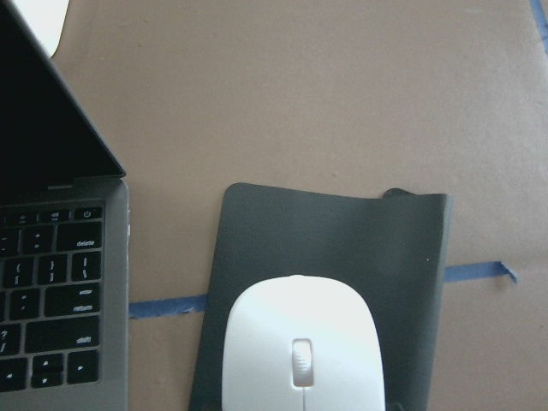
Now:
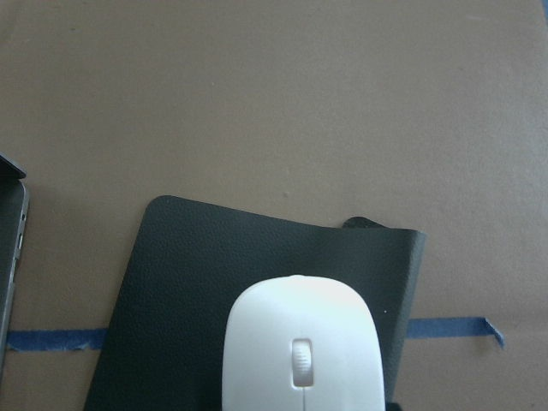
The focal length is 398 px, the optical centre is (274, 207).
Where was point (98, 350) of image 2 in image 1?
[201, 312]
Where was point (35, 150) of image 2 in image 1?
[122, 153]
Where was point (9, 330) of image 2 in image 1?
[129, 302]
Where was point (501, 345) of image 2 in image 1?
[514, 282]
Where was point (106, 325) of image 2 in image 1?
[205, 292]
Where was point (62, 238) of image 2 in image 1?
[158, 225]
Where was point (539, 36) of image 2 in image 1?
[527, 23]
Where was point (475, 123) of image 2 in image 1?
[481, 103]
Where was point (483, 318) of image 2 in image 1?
[499, 261]
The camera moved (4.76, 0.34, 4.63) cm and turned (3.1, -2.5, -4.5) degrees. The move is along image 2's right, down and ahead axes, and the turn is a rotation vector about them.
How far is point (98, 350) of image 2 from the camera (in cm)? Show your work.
Match in image 1: (201, 312)
Lens distortion: small
Without the rotation = (201, 312) rotated by (-3.1, 2.5, 4.5) degrees = (209, 329)
Shift in x = 209 - 98 = 111 px
Pixels from centre = 209 - 274 = -65 px
Depth = (focal length · move right - pixels from centre · move ahead) / shift = (398 · 4.76 - (-65) · 4.63) / 111 = (1894.48 - (-300.95)) / 111 = 2195.43 / 111 = 19.8 cm
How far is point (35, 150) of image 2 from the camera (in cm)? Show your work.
Match in image 1: (122, 153)
Lens distortion: small
Without the rotation = (122, 153) rotated by (-3.1, 2.5, 4.5) degrees = (146, 165)
Shift in x = 146 - 35 = 111 px
Pixels from centre = 146 - 274 = -128 px
Depth = (focal length · move right - pixels from centre · move ahead) / shift = (398 · 4.76 - (-128) · 4.63) / 111 = (1894.48 - (-592.64)) / 111 = 2487.12 / 111 = 22.4 cm
